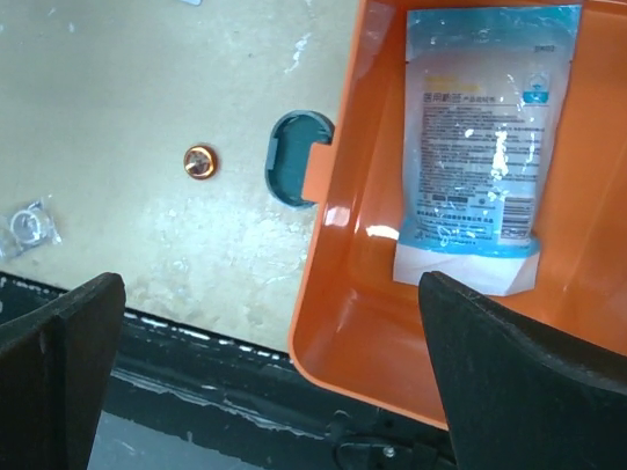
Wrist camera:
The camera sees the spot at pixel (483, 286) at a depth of 13 inches.
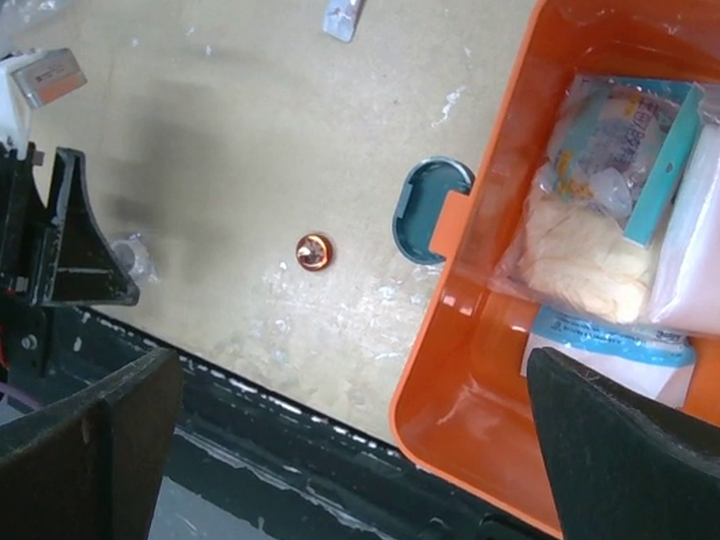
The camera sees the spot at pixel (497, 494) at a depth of 10 inches.
